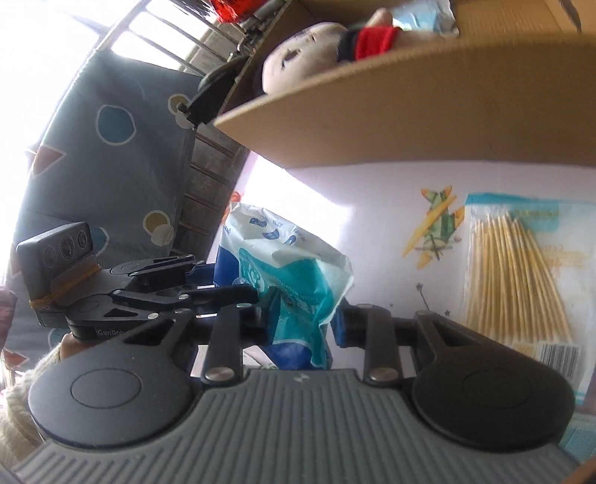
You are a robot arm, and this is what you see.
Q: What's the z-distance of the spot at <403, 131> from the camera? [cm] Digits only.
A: 20.0
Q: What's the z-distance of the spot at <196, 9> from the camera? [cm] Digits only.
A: 112.2
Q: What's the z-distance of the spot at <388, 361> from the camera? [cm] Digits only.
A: 6.2
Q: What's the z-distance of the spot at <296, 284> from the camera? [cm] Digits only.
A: 12.0
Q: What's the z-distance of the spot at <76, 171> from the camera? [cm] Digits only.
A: 92.2
